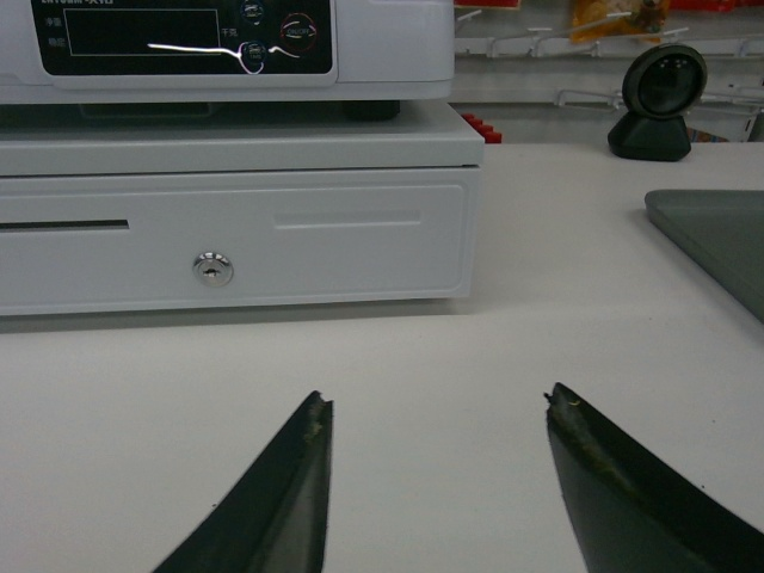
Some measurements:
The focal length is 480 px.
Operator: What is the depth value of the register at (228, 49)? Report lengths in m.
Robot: 0.230 m
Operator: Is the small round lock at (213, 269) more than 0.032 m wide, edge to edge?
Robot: no
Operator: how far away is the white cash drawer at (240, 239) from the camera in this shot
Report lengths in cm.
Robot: 26.9 cm
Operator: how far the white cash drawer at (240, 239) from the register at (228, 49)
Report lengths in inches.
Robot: 3.7 in
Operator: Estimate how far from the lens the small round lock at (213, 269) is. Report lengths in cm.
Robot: 27.4 cm
